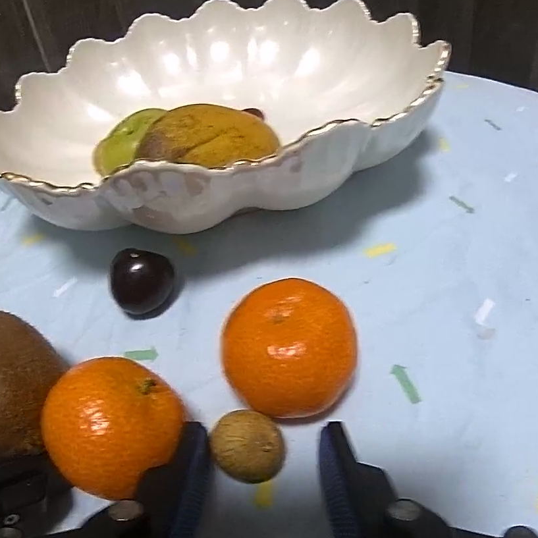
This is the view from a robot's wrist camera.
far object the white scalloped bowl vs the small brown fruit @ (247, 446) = The white scalloped bowl
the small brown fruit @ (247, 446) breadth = 0.024 metres
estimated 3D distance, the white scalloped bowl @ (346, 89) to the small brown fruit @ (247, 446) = 0.247 metres
